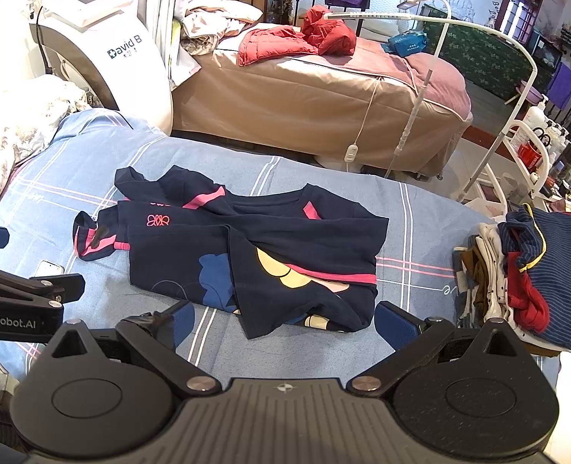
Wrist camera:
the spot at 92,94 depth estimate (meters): 0.68
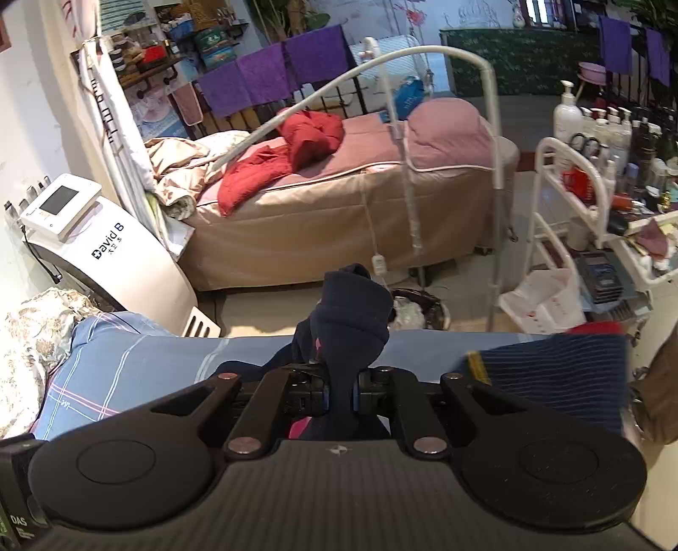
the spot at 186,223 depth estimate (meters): 1.22
